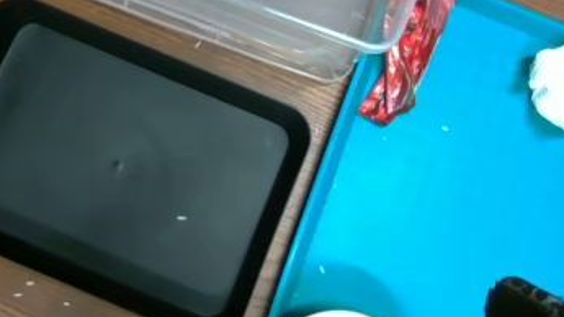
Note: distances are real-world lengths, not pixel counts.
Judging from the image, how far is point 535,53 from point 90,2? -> Just about 0.395 meters.
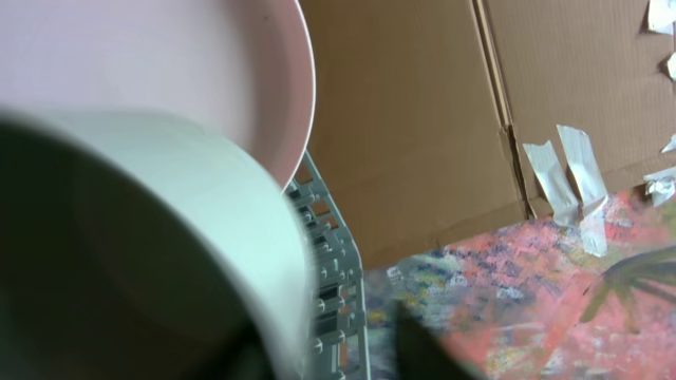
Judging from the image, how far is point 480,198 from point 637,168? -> Just about 0.306 meters.
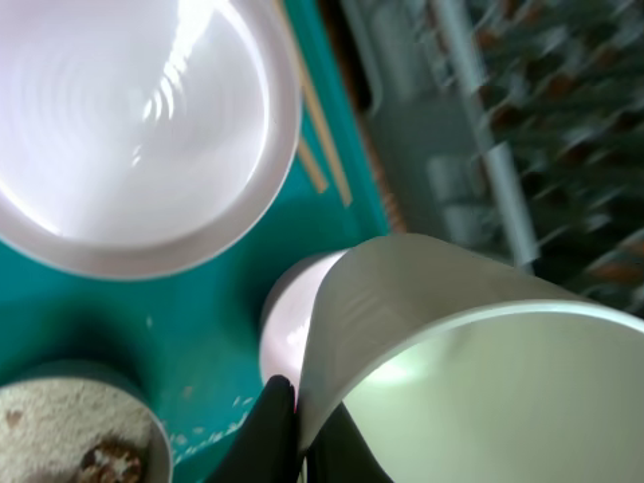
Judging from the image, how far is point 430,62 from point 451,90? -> Just about 0.019 meters.
